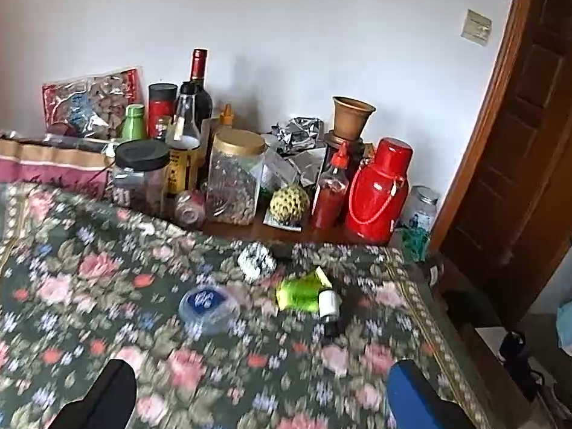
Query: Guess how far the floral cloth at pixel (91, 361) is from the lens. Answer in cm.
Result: 40.9 cm.
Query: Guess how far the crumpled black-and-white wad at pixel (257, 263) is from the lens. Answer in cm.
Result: 55.2 cm.
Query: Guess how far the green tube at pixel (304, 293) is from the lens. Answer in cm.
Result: 53.2 cm.
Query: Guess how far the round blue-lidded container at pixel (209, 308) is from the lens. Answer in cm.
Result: 49.4 cm.
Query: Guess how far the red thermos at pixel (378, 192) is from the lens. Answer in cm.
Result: 62.5 cm.
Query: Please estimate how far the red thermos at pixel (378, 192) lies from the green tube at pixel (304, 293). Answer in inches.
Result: 9.5 in.
